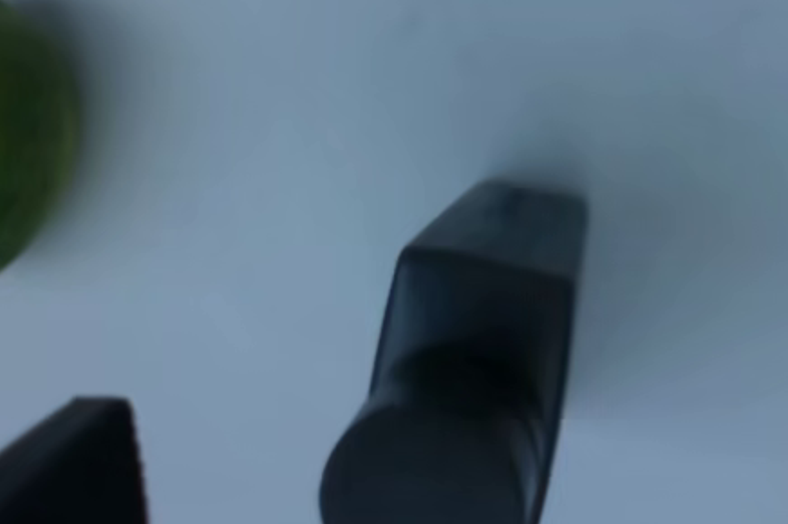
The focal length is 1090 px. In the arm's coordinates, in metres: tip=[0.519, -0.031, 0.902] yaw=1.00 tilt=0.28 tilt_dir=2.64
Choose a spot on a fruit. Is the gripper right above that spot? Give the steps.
Fruit: at (6, 121)
Where the gripper would land: (543, 275)
Error right in the picture ≈ -0.130 m
Error up in the picture ≈ 0.026 m
Picture right, in the arm's axes = (cos(yaw), sin(yaw)) = (cos(1.00), sin(1.00)) = (0.540, 0.841)
Picture up, in the arm's axes = (-sin(yaw), cos(yaw)) = (-0.841, 0.540)
Move = error right * picture right + error up * picture up = -0.130 * (0.540, 0.841) + 0.026 * (-0.841, 0.540) = (-0.092, -0.095) m
New position = tip + move = (0.519, -0.031) + (-0.092, -0.095) = (0.427, -0.126) m
Distance to move = sqrt((-0.092)^2 + (-0.095)^2) = 0.132 m
Lined up (within 0.02 m)? 0.132 >= 0.02, so no
